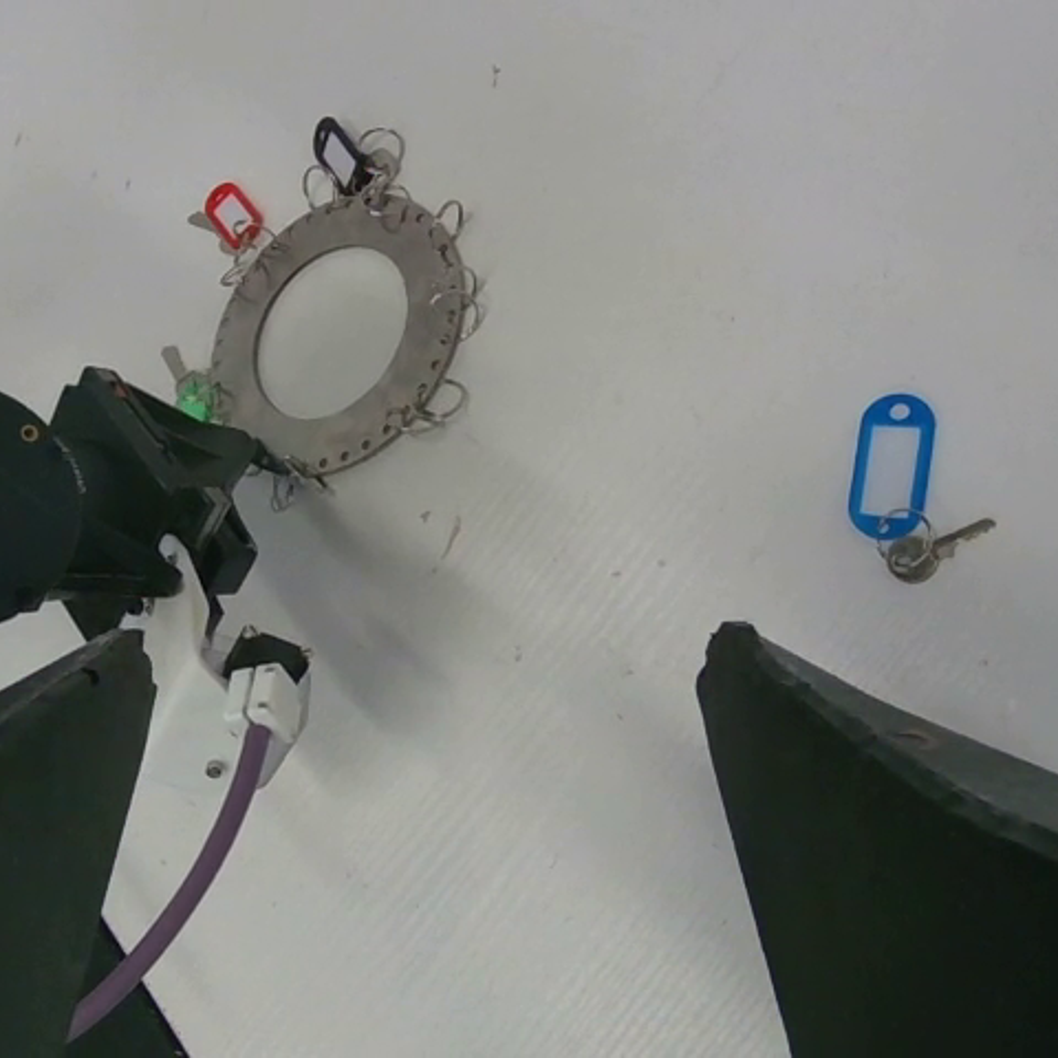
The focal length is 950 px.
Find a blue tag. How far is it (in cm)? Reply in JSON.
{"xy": [895, 417], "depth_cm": 30.9}
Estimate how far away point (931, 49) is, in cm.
33.2
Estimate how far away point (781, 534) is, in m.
0.319
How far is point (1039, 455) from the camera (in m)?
0.286
